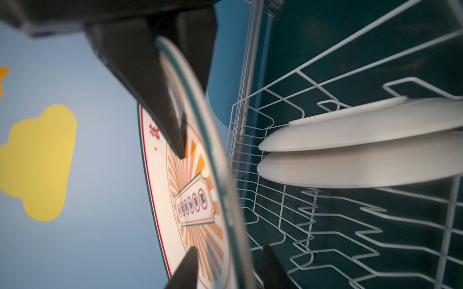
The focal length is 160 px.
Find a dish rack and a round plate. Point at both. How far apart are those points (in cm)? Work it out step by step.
Dish rack: at (375, 237), depth: about 22.0 cm
Round plate: at (407, 152), depth: about 9.8 cm
Gap across the image: about 13.8 cm
Depth gap = 22.0 - 9.8 = 12.2 cm
Distance = sqrt(gap across the image^2 + depth gap^2) = sqrt(13.8^2 + 12.2^2) = 18.4 cm
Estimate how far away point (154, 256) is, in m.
0.469
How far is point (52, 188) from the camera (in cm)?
37.3
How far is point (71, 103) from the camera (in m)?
0.377
